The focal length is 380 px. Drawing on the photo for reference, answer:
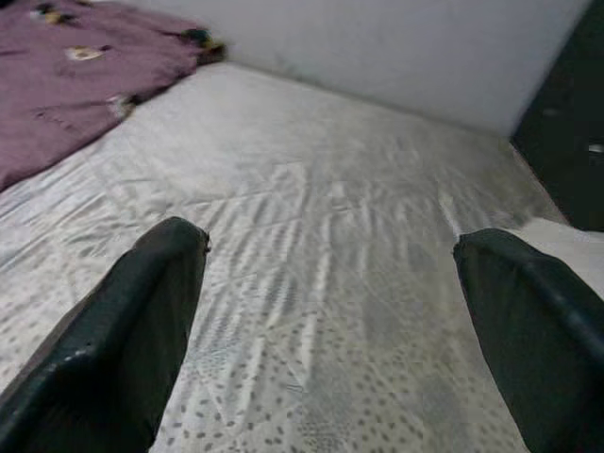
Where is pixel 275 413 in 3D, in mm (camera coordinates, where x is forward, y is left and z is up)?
(423, 29, -209)

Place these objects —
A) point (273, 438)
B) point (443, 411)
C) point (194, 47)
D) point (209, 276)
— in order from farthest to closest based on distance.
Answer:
point (194, 47) → point (209, 276) → point (443, 411) → point (273, 438)

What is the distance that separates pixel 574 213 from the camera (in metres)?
0.92

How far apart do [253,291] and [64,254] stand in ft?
0.87

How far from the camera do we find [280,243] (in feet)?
2.14

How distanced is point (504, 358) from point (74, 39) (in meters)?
1.34

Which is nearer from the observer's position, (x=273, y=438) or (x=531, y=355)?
(x=531, y=355)

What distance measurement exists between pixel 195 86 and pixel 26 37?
17.57 inches

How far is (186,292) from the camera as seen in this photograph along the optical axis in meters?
0.09

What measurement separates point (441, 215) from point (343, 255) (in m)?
0.30

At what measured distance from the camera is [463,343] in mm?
570

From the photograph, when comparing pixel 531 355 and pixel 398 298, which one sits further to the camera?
pixel 398 298

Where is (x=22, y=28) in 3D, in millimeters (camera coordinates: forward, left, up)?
(1063, 765, 535)

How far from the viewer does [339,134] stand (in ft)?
3.47

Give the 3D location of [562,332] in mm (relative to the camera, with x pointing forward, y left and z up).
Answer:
(64, -43, -18)

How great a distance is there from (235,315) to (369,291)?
218 millimetres

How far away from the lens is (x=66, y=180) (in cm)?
65.8

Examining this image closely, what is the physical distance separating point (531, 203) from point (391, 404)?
0.76 metres

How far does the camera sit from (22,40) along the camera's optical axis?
1011 mm

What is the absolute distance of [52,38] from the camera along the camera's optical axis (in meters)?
1.07

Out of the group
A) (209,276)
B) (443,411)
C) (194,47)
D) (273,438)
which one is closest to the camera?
(273,438)

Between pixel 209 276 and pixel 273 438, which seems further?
pixel 209 276

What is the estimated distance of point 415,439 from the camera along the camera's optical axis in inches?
17.23
